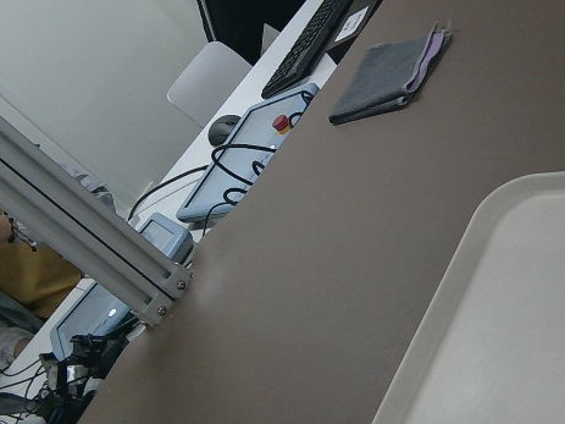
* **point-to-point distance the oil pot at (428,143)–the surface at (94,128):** Oil pot not visible
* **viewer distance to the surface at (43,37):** 95 inches
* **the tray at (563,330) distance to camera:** 12 inches
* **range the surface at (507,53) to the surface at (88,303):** 33 inches
